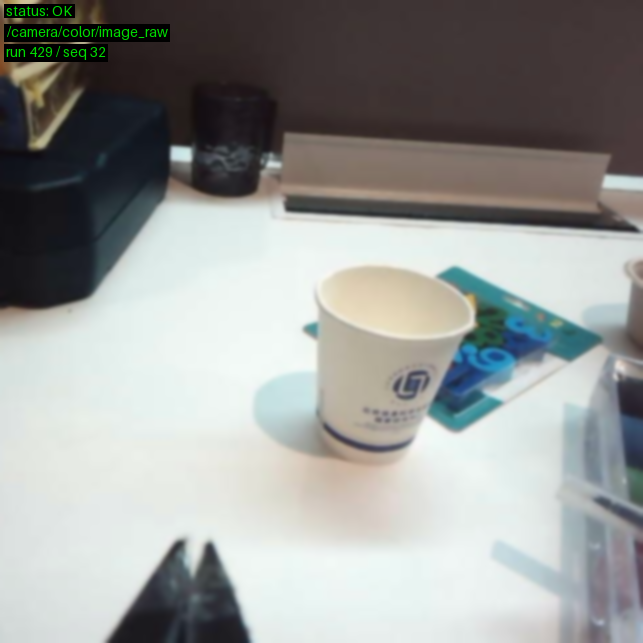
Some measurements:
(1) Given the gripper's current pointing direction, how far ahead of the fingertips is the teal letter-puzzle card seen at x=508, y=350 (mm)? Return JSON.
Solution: {"estimate_mm": 280}
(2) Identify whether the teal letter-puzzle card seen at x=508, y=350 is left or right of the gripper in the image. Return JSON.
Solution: {"estimate": "right"}
